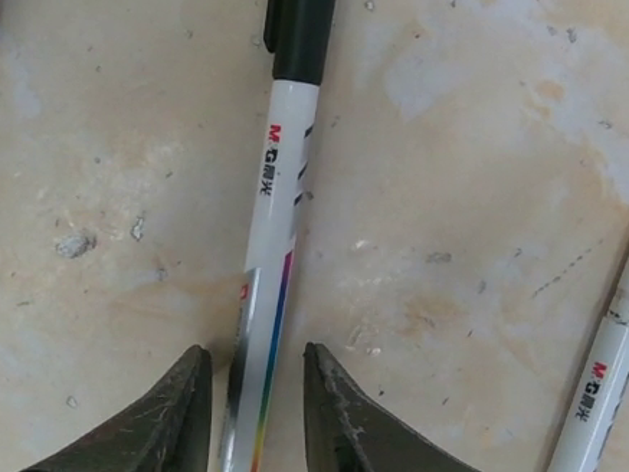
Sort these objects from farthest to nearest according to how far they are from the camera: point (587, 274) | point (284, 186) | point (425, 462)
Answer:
1. point (587, 274)
2. point (284, 186)
3. point (425, 462)

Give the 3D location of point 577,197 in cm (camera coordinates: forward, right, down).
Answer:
(15.3, 6.2, -0.9)

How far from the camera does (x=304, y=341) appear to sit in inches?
5.92

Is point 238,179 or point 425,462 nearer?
point 425,462

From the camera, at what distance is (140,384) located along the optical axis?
14.8cm

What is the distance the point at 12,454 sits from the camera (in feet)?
0.481

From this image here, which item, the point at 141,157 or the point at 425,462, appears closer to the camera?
the point at 425,462

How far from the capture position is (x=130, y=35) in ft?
0.442

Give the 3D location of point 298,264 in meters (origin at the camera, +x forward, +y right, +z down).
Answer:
(0.147, -0.004, 0.007)

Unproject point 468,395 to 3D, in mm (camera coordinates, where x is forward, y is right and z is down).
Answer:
(158, 39, 40)

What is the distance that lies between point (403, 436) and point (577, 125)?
3.69 inches

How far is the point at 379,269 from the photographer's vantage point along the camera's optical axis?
15.0cm

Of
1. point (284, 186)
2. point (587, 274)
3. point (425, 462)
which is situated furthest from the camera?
point (587, 274)

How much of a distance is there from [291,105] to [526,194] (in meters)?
0.061

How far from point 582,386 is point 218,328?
92 millimetres

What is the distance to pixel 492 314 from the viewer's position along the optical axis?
15.5 cm

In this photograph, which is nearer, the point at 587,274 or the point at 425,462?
the point at 425,462

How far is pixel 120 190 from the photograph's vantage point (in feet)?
0.458

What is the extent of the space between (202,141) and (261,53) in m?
0.023

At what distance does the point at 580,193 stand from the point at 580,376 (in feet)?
0.152

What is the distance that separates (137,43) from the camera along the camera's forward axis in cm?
13.5

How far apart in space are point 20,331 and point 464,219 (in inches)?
4.27

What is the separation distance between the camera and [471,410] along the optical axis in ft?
0.522
